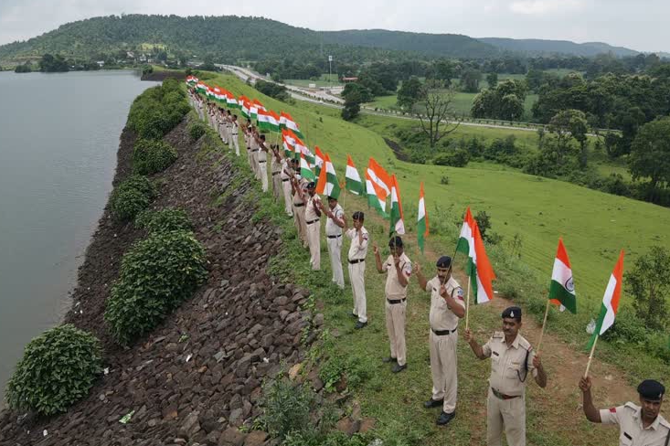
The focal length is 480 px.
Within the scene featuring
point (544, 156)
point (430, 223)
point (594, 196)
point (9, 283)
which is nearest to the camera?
point (430, 223)

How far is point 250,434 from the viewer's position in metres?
7.15

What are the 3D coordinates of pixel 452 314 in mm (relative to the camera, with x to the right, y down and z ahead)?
(1535, 1196, 6268)

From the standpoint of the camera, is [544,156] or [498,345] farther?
[544,156]

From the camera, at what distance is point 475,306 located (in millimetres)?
9839

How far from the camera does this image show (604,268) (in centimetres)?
2125

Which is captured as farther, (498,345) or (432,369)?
(432,369)

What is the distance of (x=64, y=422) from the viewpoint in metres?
10.8

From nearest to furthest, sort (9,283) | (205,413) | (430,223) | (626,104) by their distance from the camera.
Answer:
1. (205,413)
2. (430,223)
3. (9,283)
4. (626,104)

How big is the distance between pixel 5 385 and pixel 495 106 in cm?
6856

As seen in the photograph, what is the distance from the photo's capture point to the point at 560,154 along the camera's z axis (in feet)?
155

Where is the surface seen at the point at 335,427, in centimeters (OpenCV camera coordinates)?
(0, 280, 660)

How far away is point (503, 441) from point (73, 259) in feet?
73.6

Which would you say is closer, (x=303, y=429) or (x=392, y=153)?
(x=303, y=429)

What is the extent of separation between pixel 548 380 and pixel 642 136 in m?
40.2

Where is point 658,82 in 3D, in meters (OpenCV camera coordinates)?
(42.44, -18.40, 63.14)

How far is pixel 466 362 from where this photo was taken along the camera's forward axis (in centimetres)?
788

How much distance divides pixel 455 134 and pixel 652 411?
57340 mm

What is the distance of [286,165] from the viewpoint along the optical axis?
14074 millimetres

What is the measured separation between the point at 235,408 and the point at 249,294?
3.91 metres

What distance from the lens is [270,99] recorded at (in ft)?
172

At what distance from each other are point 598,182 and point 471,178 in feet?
44.3

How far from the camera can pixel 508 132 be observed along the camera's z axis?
58.7 metres
